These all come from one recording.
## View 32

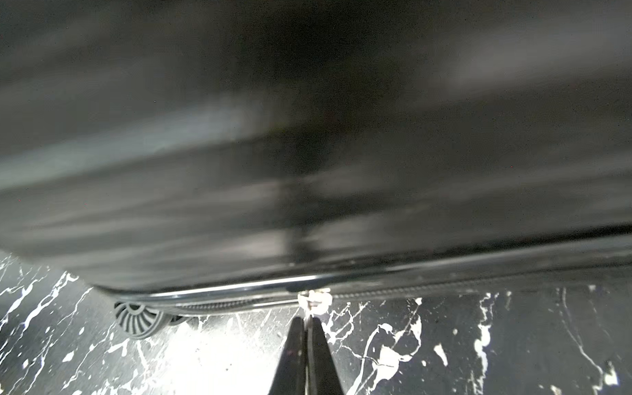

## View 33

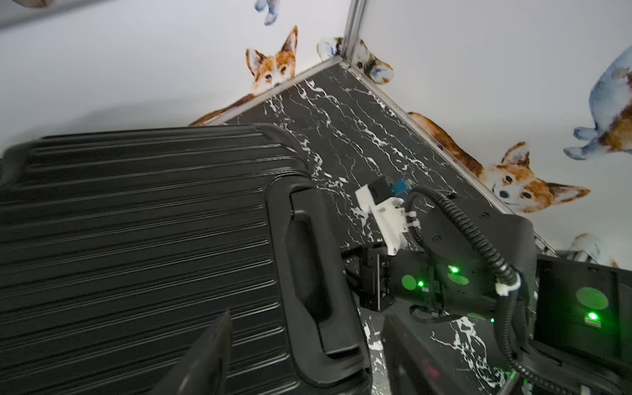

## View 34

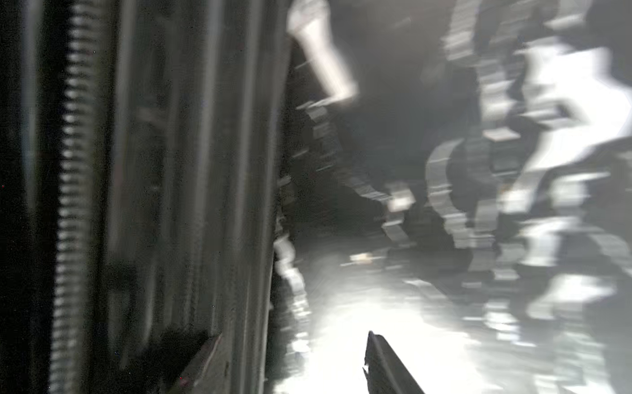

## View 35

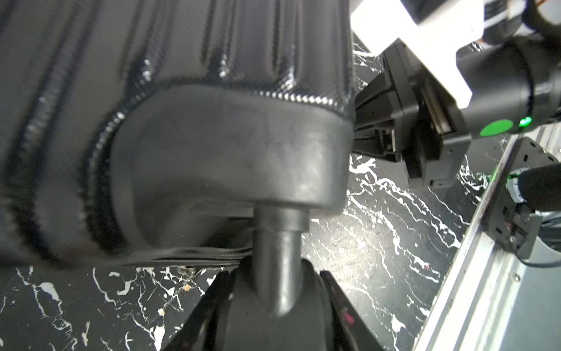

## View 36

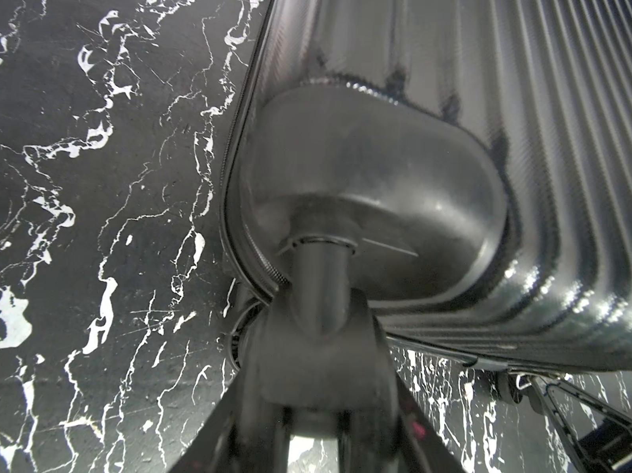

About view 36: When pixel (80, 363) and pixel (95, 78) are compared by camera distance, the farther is pixel (95, 78).
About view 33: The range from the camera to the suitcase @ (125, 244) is 22.0 centimetres.
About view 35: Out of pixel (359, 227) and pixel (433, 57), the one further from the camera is pixel (359, 227).
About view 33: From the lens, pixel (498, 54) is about 44.2 centimetres away.
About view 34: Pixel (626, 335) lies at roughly 11.1 centimetres from the camera.
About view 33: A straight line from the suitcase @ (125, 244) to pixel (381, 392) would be 40.2 centimetres long.
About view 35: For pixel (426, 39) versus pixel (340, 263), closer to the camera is pixel (426, 39).
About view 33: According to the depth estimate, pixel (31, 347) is 17.9 centimetres from the camera.
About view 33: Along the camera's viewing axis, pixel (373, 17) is 58.2 centimetres out.
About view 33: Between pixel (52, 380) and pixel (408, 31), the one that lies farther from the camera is pixel (408, 31).
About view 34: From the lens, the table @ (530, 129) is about 11.5 centimetres away.
